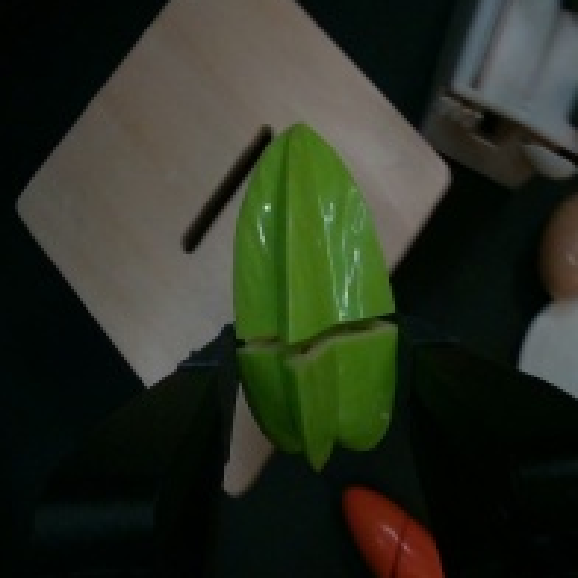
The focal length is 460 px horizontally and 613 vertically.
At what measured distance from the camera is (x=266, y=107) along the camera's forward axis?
25.2 centimetres

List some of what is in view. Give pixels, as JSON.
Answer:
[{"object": "starfruit", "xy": [319, 287]}]

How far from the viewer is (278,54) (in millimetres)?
256

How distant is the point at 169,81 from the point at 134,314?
9.9 cm

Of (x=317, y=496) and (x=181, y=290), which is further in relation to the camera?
(x=317, y=496)

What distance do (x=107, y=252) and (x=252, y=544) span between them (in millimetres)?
194

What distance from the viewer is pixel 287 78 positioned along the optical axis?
0.835 feet

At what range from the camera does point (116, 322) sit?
0.780 feet

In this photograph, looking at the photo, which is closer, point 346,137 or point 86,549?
point 86,549

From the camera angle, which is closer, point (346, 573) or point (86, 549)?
point (86, 549)

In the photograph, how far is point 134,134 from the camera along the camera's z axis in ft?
0.823

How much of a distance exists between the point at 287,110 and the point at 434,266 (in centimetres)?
16.0

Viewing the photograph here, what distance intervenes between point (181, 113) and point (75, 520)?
20.8 centimetres

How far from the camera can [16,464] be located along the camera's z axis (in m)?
0.352

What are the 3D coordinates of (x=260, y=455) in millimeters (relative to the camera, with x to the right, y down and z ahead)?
(-13, 60, 225)

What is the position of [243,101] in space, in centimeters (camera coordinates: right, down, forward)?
(-2.5, -7.8, 25.3)

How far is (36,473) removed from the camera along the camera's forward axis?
1.145 ft

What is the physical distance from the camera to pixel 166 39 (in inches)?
10.19
